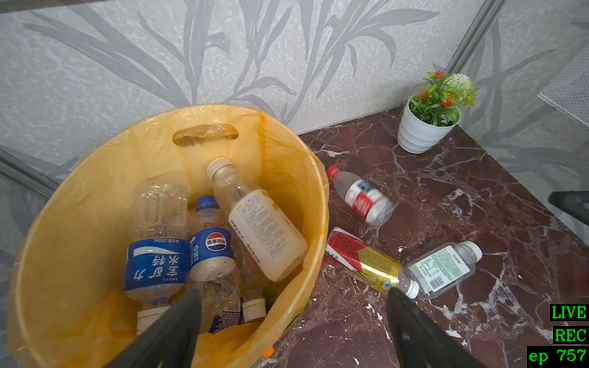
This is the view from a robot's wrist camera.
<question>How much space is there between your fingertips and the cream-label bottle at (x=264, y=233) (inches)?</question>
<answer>6.4 inches.</answer>
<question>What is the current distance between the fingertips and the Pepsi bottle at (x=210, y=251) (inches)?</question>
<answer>7.6 inches.</answer>
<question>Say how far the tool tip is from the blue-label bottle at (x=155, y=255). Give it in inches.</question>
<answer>8.0 inches.</answer>
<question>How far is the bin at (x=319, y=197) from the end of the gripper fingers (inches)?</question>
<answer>4.6 inches.</answer>
